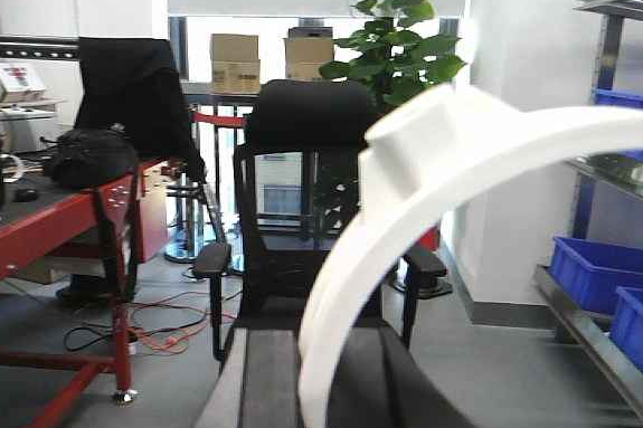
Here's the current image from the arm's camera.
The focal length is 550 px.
> Work out how far the black bag is from the camera's viewpoint. I need it in m.
1.60
> I'm curious how wide the black bag is. I need it in m.
0.17
> How long is the black bag? I need it in m.
0.28
